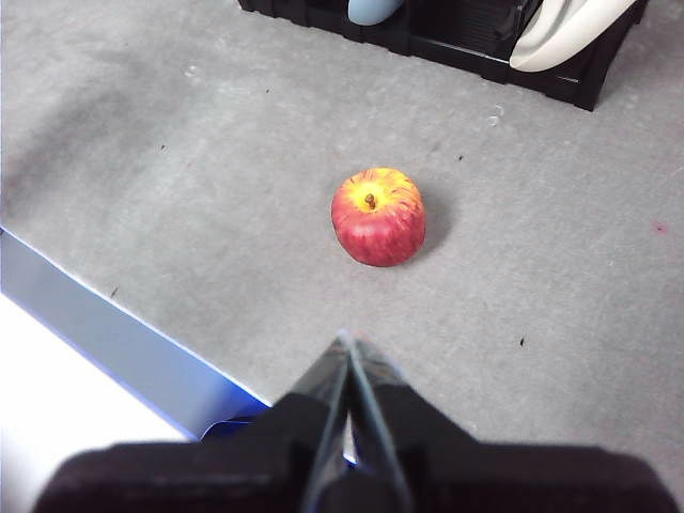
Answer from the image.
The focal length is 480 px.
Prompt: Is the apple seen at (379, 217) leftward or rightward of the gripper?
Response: right

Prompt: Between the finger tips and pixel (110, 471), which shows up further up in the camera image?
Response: the finger tips

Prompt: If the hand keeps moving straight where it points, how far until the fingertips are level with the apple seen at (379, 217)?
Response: roughly 0.21 meters

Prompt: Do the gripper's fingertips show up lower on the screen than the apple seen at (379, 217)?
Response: yes

